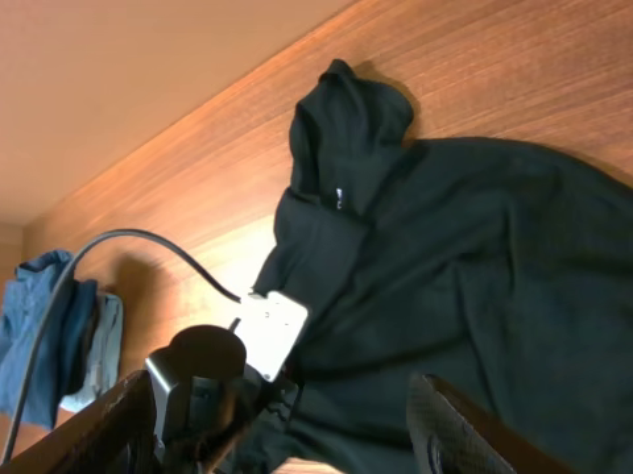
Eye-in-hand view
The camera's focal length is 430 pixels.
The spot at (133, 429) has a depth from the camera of 7.9cm.
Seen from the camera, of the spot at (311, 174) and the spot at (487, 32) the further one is the spot at (311, 174).
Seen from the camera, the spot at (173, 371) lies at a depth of 27.3cm.
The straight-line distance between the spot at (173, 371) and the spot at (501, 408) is 27.9cm.
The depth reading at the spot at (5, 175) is 78.4cm.
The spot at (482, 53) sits 43.4cm from the camera.
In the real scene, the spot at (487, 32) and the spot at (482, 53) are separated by 2.2cm, point to point.
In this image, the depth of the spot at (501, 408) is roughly 37.7cm.
